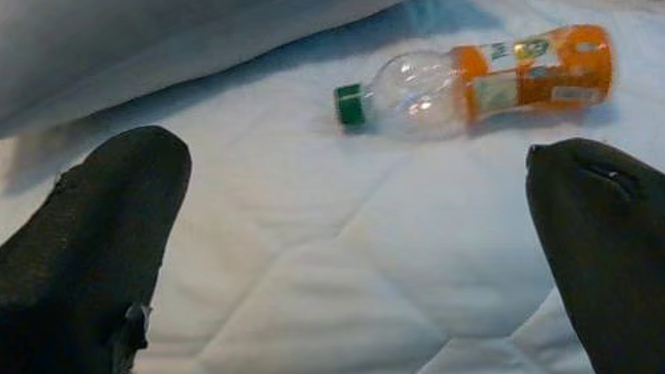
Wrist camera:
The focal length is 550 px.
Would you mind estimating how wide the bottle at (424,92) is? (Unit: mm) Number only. 50
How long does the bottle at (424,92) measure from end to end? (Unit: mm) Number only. 179
